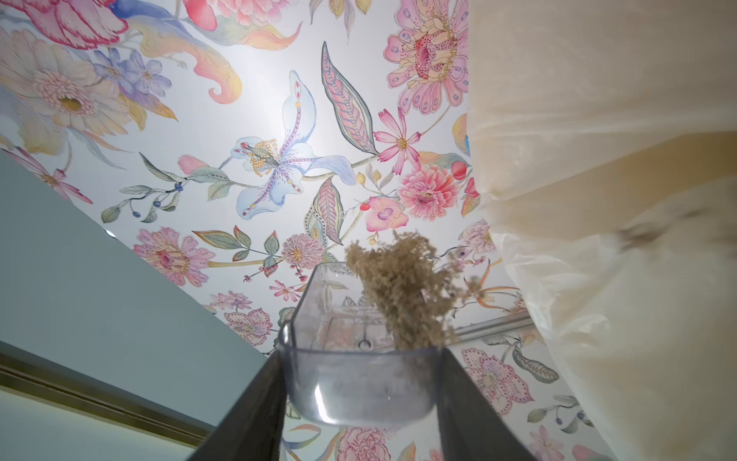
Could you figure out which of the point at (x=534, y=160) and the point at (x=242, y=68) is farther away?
My answer is the point at (x=242, y=68).
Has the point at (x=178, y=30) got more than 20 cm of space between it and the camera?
yes
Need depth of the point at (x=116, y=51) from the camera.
Looks like 32.5 cm.
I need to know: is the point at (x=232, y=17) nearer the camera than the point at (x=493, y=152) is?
no
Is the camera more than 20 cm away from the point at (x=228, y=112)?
yes
